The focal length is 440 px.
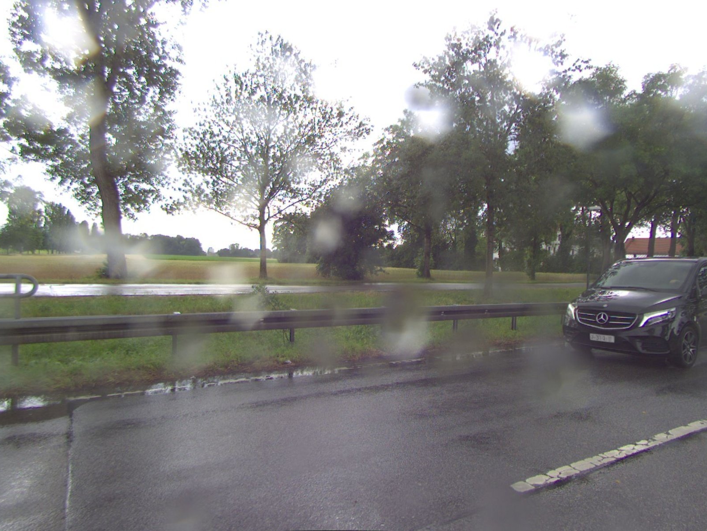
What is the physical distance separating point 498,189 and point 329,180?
12.5 m

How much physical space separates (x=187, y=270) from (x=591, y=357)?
23.2 metres

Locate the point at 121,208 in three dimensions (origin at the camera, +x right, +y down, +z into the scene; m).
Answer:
(-12.64, -2.97, 23.29)

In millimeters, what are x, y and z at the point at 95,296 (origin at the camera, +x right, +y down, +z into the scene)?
(-7382, 856, 12181)

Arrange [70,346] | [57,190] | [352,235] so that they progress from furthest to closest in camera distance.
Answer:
[352,235] > [57,190] > [70,346]

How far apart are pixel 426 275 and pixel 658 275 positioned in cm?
2597

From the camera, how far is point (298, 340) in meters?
7.93

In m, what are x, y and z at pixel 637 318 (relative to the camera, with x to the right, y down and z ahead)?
(5.18, 0.93, 8.13)

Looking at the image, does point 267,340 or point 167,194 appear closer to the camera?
point 267,340

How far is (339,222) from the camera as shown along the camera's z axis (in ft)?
97.1

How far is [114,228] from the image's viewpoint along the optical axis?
21.3m

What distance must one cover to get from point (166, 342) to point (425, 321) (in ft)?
19.5

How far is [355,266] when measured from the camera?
31655 mm

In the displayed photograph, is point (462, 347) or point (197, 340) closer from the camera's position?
point (197, 340)

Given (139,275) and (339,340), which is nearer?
(339,340)

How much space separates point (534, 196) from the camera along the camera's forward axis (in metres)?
20.7

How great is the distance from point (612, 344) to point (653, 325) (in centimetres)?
76

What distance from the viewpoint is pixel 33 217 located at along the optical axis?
764 inches

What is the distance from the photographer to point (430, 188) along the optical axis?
21809 mm

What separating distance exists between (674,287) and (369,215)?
2291 cm

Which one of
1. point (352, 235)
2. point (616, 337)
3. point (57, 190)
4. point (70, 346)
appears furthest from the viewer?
point (352, 235)

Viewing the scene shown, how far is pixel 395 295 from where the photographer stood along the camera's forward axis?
1802 cm

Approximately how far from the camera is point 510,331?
1006 centimetres
